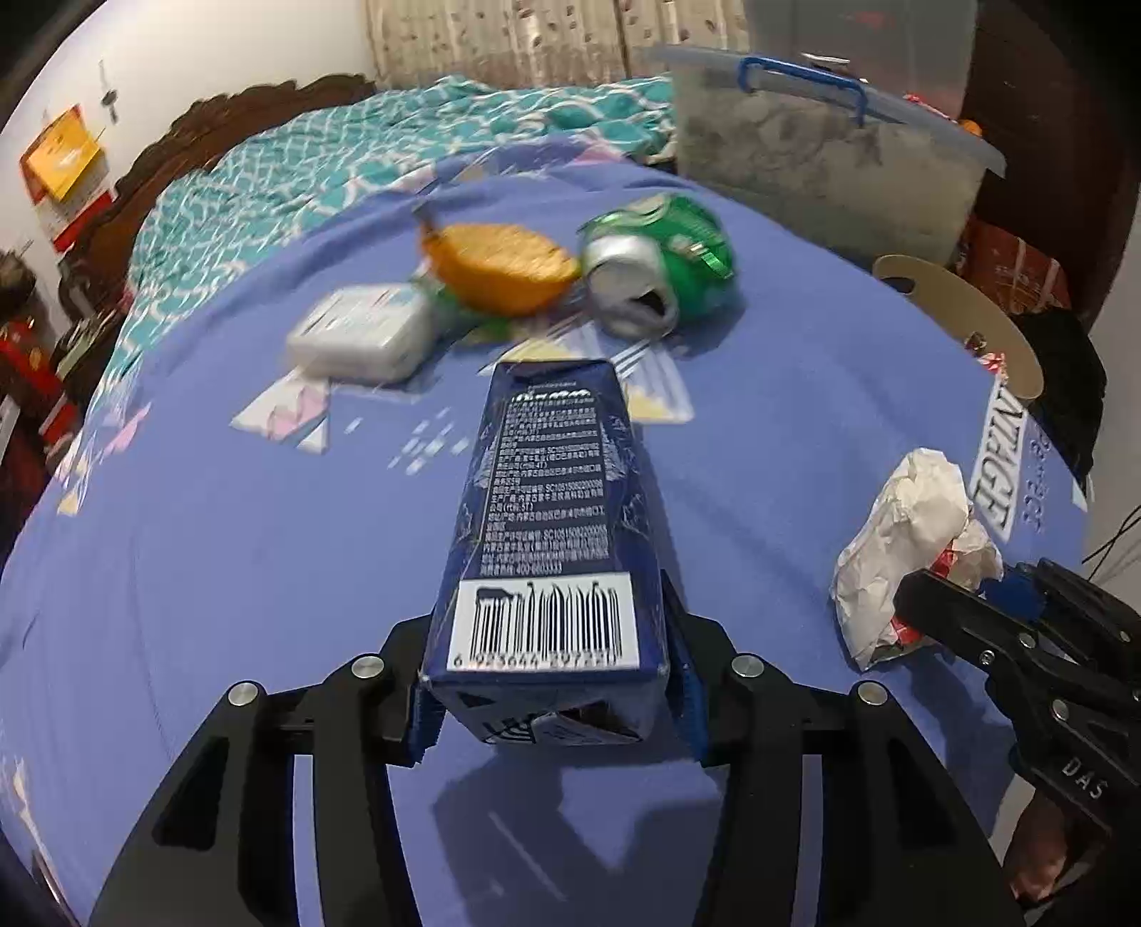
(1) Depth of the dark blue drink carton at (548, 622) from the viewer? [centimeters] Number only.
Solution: 7.3
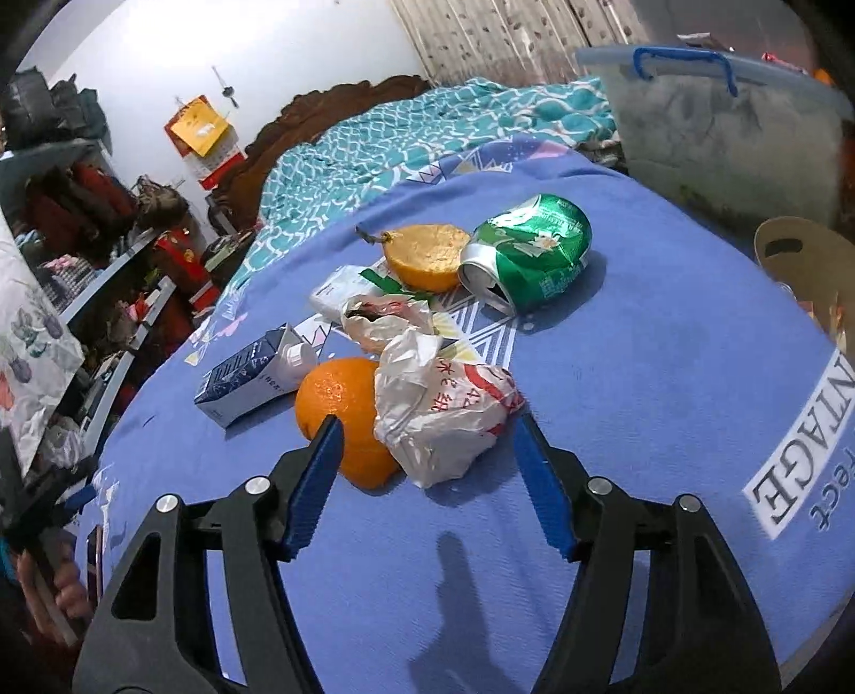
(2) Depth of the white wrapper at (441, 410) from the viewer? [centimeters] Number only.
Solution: 13.8
